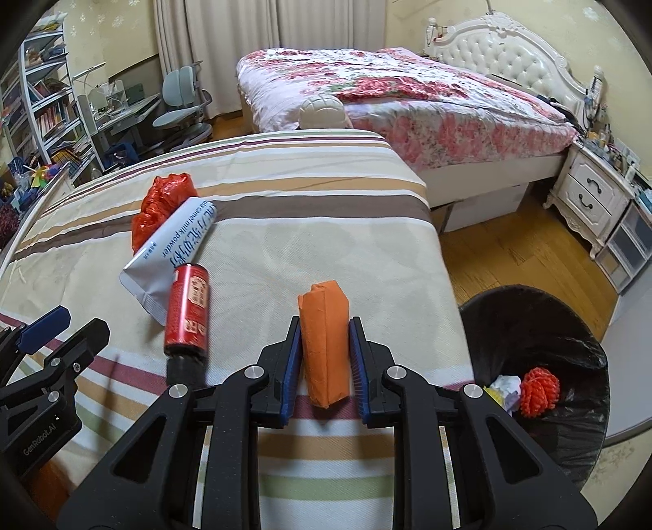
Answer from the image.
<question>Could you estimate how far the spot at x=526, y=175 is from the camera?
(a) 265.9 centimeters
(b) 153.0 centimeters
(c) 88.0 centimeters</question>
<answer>(c) 88.0 centimeters</answer>
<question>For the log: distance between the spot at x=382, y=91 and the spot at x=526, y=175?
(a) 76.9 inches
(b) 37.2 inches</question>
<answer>(b) 37.2 inches</answer>
